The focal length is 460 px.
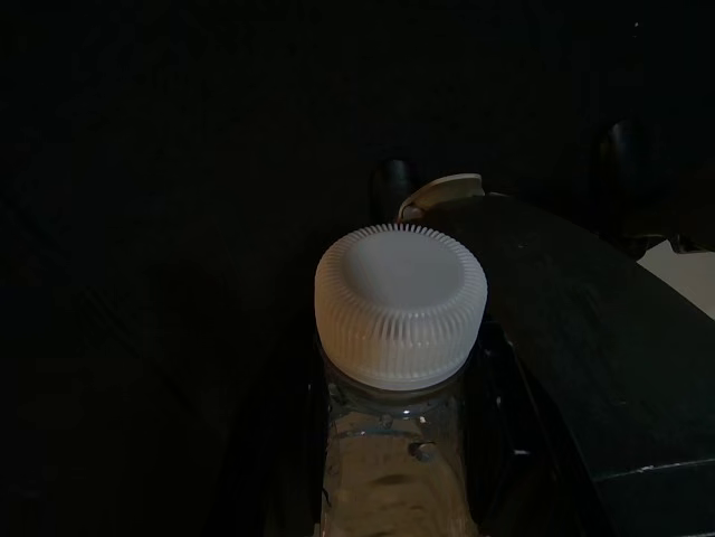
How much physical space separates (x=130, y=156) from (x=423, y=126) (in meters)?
0.366

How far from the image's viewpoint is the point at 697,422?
0.097m

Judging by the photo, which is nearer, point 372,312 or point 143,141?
point 372,312

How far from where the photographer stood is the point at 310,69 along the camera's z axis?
54.9cm

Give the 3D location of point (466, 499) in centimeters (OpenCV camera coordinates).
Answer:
(1.9, 4.1, 8.0)

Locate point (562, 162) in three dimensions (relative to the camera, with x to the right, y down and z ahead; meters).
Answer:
(0.265, -0.138, 0.600)

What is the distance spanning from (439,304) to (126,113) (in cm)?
58.9

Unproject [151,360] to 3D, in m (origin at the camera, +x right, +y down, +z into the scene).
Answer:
(-0.286, 0.127, 0.619)

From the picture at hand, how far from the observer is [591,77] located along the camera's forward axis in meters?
0.574

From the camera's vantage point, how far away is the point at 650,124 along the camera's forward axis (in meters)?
0.598

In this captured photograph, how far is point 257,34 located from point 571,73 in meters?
0.390

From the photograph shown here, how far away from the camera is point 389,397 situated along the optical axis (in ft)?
0.250

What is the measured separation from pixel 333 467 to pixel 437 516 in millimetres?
21

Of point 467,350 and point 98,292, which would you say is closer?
point 467,350

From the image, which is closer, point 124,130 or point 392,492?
point 392,492

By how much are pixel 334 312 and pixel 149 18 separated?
0.588m

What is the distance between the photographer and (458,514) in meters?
0.080

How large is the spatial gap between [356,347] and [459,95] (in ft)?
1.834

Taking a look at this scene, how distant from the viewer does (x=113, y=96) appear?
540 mm

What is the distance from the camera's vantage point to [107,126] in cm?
54.7

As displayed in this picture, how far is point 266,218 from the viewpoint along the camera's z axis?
591mm
